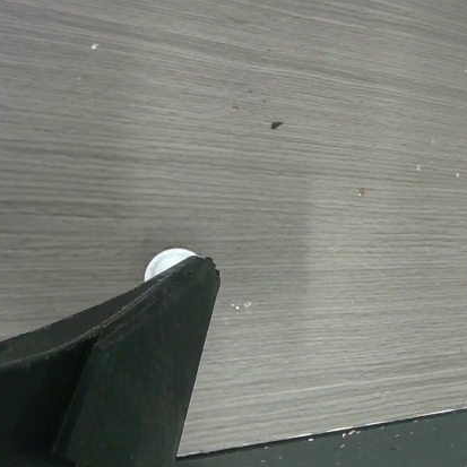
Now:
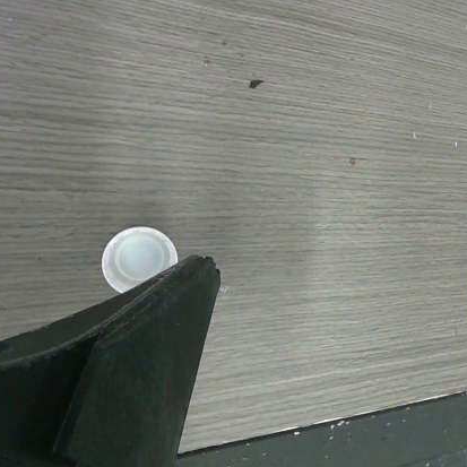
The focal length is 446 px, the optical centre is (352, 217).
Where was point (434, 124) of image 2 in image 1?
[437, 158]
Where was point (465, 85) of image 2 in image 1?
[465, 122]
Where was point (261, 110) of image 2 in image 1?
[281, 147]
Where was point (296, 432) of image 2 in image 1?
[310, 439]
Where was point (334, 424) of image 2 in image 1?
[345, 433]
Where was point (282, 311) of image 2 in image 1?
[298, 325]
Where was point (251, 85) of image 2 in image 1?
[272, 126]
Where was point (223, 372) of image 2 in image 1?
[244, 379]
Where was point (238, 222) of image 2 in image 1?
[259, 245]
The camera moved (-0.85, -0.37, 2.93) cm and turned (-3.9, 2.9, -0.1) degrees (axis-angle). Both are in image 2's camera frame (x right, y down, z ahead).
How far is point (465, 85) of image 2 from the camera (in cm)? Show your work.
Same point in image 1: (465, 122)
Lens distortion: small
Corrected for the turn = (465, 122) rotated by (3.9, -2.9, 0.1) degrees = (443, 91)
Shift in x = 443 - 465 = -22 px
Pixels from centre = 443 - 352 = 91 px
Depth = (focal length * move right - pixels from centre * move ahead) / shift = (446 * (-0.85) - 91 * 2.93) / (-22) = (-379.1 - 266.63) / (-22) = -645.73 / (-22) = 29.4 cm
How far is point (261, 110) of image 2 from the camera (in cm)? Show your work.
Same point in image 1: (281, 147)
Lens distortion: small
Corrected for the turn = (281, 147) rotated by (3.9, -2.9, 0.1) degrees = (257, 115)
Shift in y = 115 - 110 = 5 px, too small to triangulate
Depth by eye ≈ 23.1 cm
